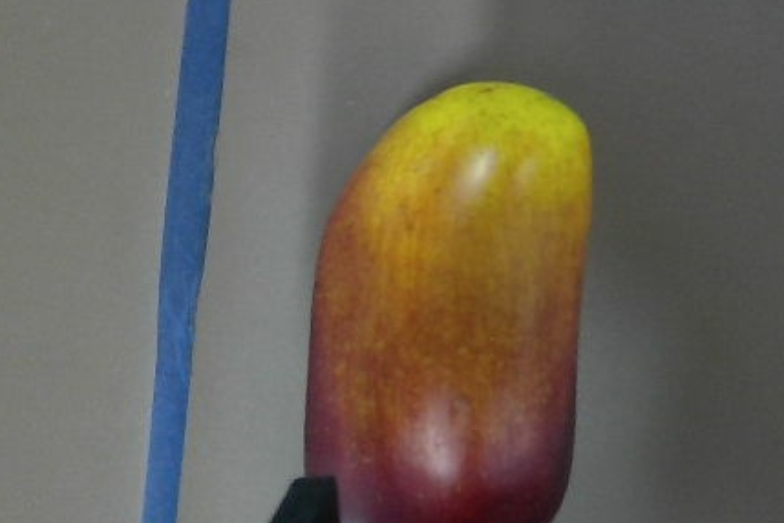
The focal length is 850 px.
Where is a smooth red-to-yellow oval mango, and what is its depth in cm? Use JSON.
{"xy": [452, 355], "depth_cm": 17.1}
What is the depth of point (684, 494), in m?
0.223
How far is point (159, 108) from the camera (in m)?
0.217
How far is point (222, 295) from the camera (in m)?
0.223
